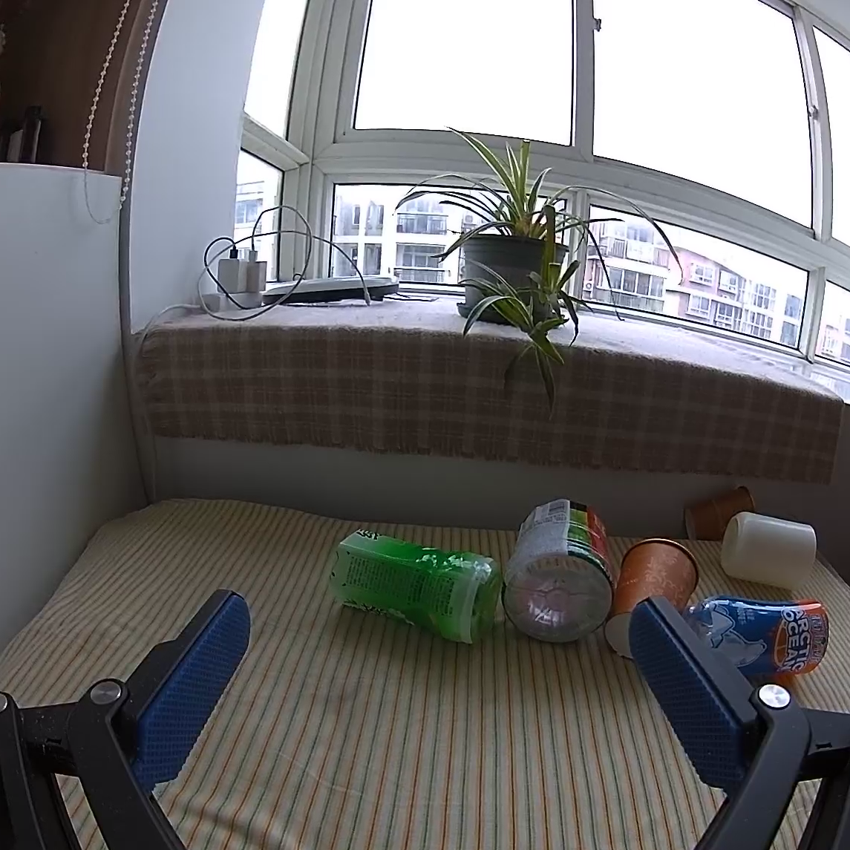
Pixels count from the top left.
is the green bottle at pixel (x=444, y=592) over 11 cm wide
Return JSON.
Answer:
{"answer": false}
Figure out the length of the green bottle at pixel (x=444, y=592). Report lengths in centimetres. Return JSON.
Answer:
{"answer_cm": 12.2}
What's the camera's distance to the white cup at pixel (x=774, y=552) in centimetres? Return JSON.
Answer:
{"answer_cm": 36.1}
What distance is the orange paper cup at pixel (x=655, y=566) from the camera at in centimetres? Return JSON.
Answer:
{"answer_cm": 32.1}
